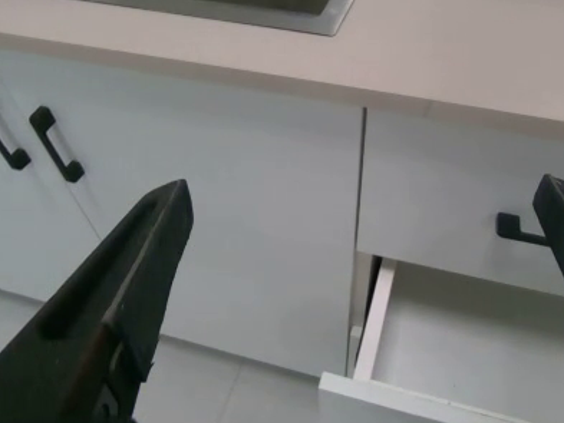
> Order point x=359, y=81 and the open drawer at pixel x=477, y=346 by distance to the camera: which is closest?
Looks like point x=359, y=81.
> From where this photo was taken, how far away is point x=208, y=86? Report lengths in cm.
It's about 37.6 cm away.
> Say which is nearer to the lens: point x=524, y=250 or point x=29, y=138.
Point x=524, y=250, it seems.
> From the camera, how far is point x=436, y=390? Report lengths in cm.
It's 57.4 cm away.
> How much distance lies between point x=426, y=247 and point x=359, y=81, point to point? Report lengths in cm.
Somewhere around 20.6 cm.
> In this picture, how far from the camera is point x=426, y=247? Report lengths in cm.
Looks like 45.7 cm.
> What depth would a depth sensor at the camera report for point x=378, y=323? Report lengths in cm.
Close to 51.2 cm.
